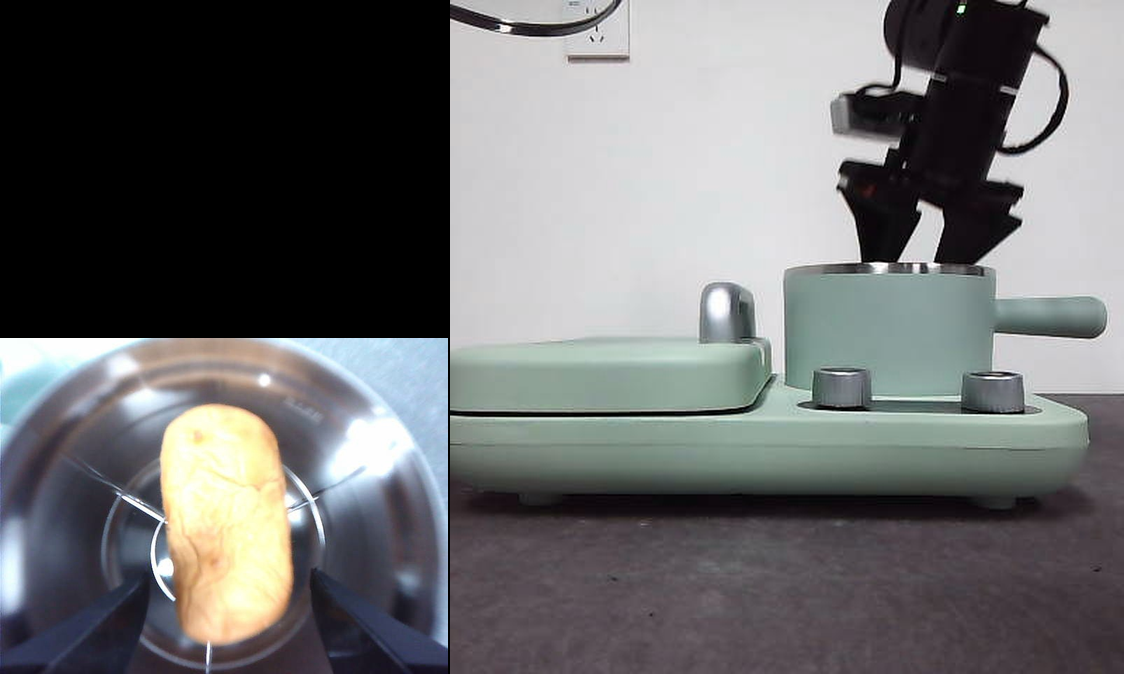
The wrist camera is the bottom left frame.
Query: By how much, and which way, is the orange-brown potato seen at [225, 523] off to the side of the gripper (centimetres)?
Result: 0.2 left
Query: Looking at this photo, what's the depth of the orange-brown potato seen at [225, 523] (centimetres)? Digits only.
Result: 10.7
